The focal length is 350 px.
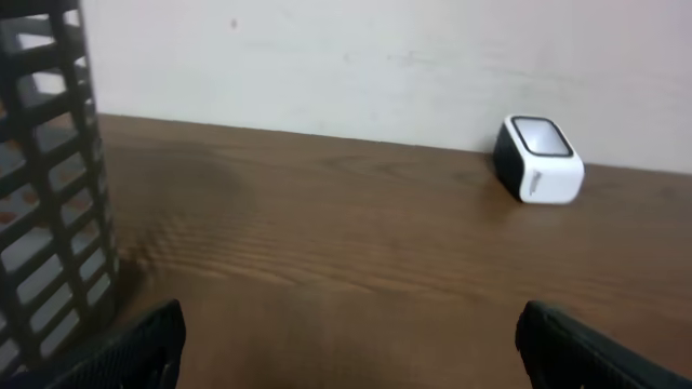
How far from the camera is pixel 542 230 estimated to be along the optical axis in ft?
1.417

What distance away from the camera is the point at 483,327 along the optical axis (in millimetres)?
300

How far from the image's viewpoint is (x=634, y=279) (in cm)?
37.4

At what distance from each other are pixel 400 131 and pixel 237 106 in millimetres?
276

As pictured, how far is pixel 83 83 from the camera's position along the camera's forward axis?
0.184 m

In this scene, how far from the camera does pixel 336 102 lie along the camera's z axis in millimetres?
573

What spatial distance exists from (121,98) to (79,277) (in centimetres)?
48.1

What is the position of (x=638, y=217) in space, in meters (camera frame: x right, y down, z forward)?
(0.401, 0.031, 0.480)

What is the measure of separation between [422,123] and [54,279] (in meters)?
0.517

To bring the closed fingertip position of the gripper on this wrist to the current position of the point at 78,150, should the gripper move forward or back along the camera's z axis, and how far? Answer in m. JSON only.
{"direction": "forward", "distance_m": 0.093}

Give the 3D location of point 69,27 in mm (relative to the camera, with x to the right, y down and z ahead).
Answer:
(-137, -83, 171)

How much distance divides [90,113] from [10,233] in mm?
73

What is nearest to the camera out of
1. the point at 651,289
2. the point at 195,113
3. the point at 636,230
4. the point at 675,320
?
the point at 675,320

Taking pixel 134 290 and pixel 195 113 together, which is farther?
pixel 195 113

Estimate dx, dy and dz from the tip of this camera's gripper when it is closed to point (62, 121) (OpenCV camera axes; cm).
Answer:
(-14.4, -7.1, 8.1)

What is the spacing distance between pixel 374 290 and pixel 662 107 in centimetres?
58.7

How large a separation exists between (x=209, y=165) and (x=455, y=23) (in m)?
0.404

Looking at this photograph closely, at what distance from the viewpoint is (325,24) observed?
1.675 feet

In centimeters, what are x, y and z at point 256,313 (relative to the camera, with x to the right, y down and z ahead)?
(-7.6, 9.8, 29.0)

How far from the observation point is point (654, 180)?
58.7 centimetres

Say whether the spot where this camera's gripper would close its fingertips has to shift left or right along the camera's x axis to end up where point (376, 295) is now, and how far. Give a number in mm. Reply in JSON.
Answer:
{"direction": "right", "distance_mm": 27}

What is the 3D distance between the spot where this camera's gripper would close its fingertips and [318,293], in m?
0.226

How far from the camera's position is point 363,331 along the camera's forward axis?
0.939 feet

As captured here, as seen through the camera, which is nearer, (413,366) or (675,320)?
(413,366)

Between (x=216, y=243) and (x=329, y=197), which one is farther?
(x=329, y=197)

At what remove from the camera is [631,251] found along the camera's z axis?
0.415 m

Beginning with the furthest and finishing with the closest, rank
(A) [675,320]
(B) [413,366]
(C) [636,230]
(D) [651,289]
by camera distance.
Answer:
(C) [636,230] → (D) [651,289] → (A) [675,320] → (B) [413,366]
